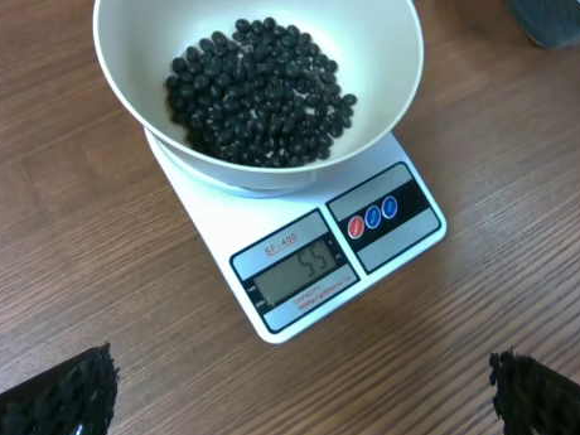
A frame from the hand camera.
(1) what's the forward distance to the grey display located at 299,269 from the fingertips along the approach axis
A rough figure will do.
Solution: about 15 centimeters
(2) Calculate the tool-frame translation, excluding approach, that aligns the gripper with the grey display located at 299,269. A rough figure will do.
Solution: left 1 centimeter / down 7 centimeters
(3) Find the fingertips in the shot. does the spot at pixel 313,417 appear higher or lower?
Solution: lower
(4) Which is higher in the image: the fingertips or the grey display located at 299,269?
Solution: the grey display located at 299,269
